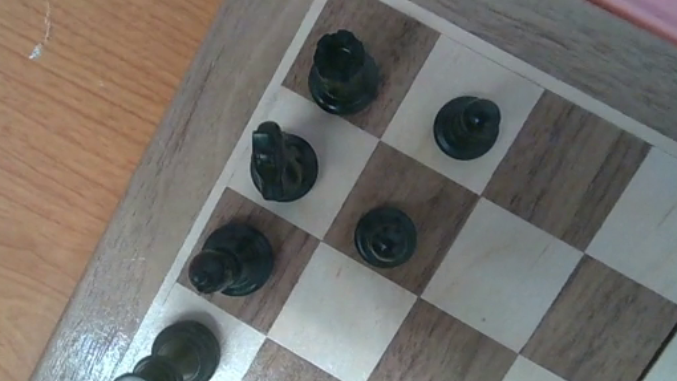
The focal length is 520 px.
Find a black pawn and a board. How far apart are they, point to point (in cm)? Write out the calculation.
Black pawn: at (466, 128), depth: about 11.3 cm
Board: at (525, 368), depth: about 13.5 cm
Gap in the image plane: about 6.2 cm
Depth gap = 13.5 - 11.3 = 2.2 cm
Straight-line distance = sqrt(gap in the image plane^2 + depth gap^2) = sqrt(6.2^2 + 2.2^2) = 6.6 cm
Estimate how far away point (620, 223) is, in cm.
12.9
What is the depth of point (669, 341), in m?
0.130
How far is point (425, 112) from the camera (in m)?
0.133
